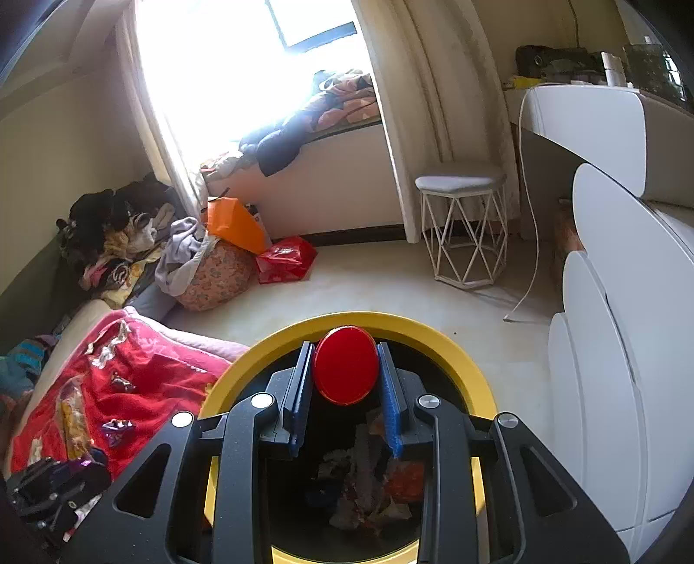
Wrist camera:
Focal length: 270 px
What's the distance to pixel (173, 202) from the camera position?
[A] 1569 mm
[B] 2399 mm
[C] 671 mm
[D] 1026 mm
[A]
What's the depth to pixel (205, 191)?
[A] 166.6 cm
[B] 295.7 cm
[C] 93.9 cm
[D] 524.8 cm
[A]
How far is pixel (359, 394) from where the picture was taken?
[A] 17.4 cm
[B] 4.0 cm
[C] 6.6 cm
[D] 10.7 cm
[D]
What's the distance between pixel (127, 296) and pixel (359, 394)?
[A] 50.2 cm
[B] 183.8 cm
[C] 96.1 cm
[B]
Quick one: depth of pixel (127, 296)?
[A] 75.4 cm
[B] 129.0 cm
[B]
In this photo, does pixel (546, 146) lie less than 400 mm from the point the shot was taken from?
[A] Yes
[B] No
[B]
